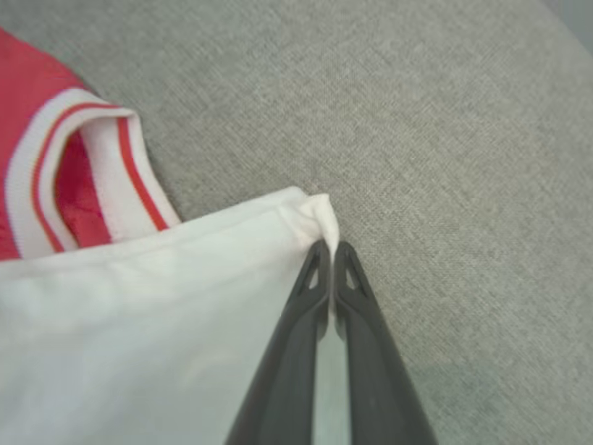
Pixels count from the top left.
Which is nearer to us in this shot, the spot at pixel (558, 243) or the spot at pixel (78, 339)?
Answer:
The spot at pixel (78, 339)
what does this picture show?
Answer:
a gripper holding the edge of some white cloth over a grey surface, with a red striped-trim fabric beside it.
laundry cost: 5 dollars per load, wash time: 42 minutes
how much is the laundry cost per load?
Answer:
5 dollars
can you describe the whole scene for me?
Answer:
a dark two-fingered gripper is pinching the edge of a piece of white fabric. next to it on the left is some red fabric with white and red striped trim. it's all lying on a plain grey textured surface.
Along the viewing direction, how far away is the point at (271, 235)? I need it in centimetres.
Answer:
About 10.6 cm
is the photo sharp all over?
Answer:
no, it's soft and blurry in places, especially the near parts at the bottom.
